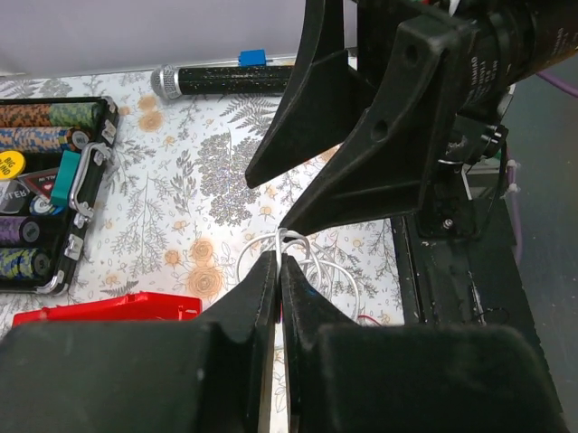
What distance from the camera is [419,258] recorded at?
43.6 cm

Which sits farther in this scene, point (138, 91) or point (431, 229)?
point (138, 91)

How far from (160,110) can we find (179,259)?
0.841 feet

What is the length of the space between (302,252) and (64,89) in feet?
1.640

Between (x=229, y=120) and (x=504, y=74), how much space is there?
1.356 feet

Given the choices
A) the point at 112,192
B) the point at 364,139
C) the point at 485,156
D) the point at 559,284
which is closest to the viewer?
the point at 364,139

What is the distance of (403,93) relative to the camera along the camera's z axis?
0.482 feet

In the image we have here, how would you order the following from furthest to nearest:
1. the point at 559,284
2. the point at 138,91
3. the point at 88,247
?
the point at 138,91 → the point at 88,247 → the point at 559,284

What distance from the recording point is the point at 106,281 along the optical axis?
441 mm

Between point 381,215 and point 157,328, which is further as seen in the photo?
point 381,215

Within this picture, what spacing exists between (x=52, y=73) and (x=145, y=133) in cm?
26.2

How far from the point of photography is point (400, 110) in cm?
15.0

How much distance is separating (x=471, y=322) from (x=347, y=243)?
164mm

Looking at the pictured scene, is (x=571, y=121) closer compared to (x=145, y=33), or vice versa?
(x=571, y=121)

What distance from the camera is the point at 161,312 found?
14.81 inches

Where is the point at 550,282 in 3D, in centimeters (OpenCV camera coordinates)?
(30.3, 7.6, 41.1)

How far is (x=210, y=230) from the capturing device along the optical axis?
46.3 centimetres

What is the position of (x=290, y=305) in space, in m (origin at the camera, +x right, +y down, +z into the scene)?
(0.000, 0.023, 0.093)

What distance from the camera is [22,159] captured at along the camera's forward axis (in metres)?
0.494

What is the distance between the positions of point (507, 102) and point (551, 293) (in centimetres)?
22.6

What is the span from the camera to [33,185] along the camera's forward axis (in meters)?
0.481

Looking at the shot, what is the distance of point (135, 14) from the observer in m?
0.557

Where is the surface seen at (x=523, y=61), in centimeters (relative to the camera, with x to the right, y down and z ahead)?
(12.6, -8.4, 19.1)
